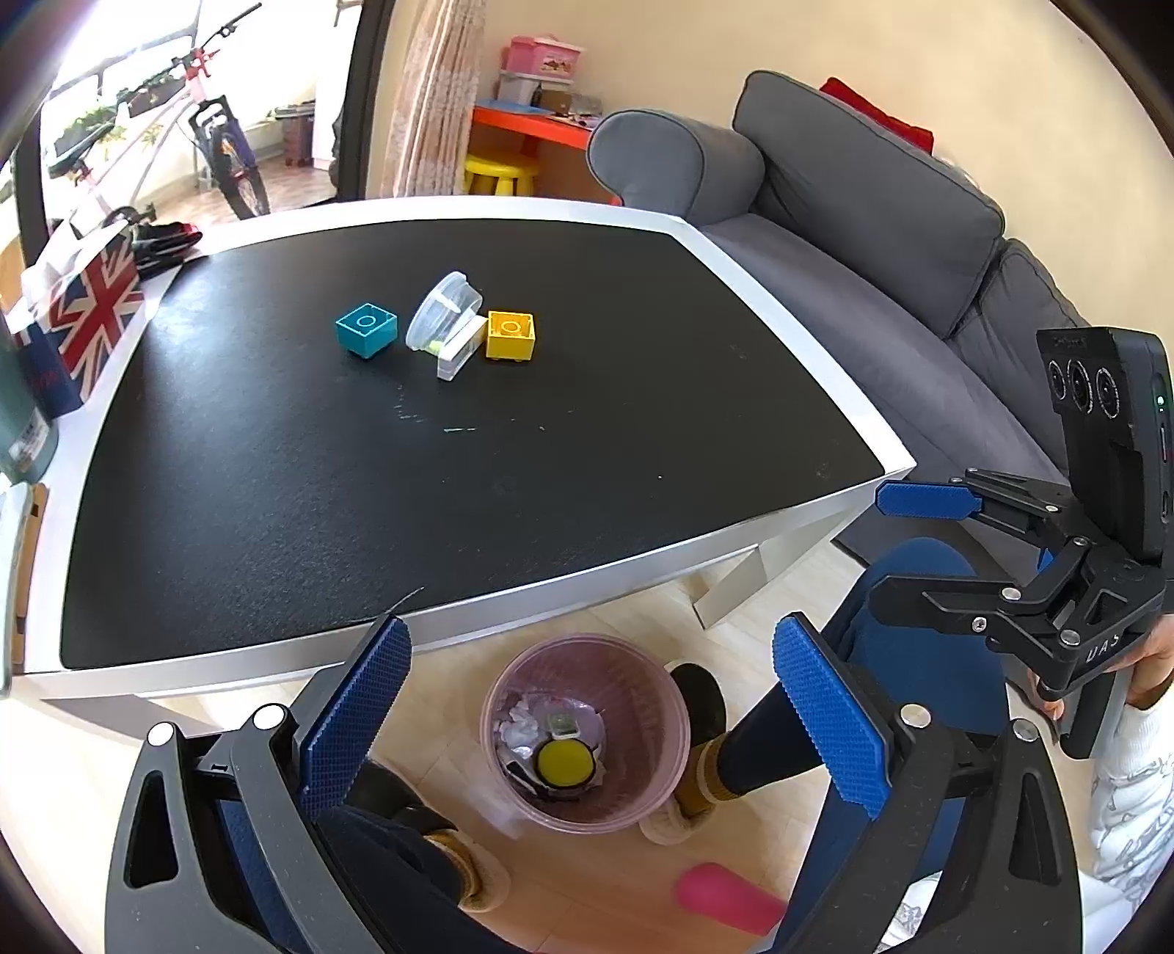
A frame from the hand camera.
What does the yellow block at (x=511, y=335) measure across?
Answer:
roughly 34 millimeters
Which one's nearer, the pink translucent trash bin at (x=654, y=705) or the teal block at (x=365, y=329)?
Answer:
the teal block
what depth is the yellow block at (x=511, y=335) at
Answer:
roughly 287 millimeters
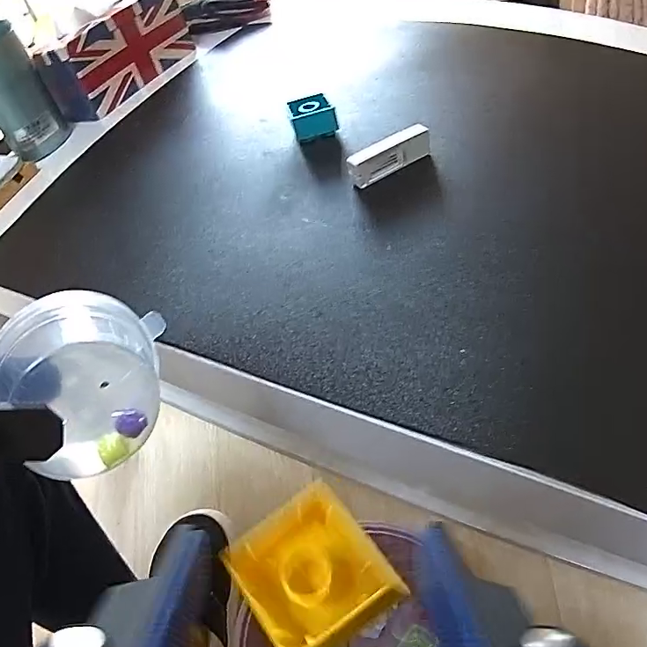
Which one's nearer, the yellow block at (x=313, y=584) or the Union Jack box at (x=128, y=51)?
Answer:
the yellow block
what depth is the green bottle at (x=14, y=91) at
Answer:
roughly 399 millimeters
